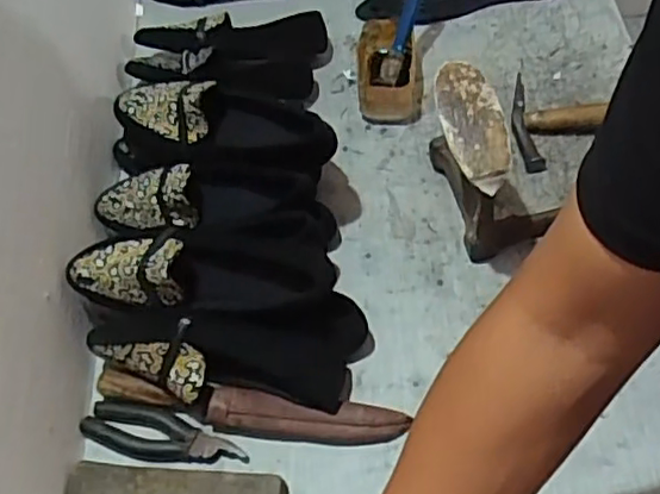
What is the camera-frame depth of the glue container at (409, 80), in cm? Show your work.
Edge pixels: (388, 19), (391, 124)
Physical size across the view ≈ 13.8 cm
Apparent size = sqrt((391 - 388)^2 + (124 - 19)^2) = 105 px
Focal length ≈ 720 px
Distance = focal length * physical size / apparent size = 720 * 13.8 / 105 = 94.6 cm
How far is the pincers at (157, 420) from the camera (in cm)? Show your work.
Edge pixels: (81, 420), (249, 459)
Physical size across the view ≈ 16.9 cm
Apparent size = sqrt((249 - 81)^2 + (459 - 420)^2) = 172 px
Distance = focal length * physical size / apparent size = 720 * 16.9 / 172 = 70.7 cm
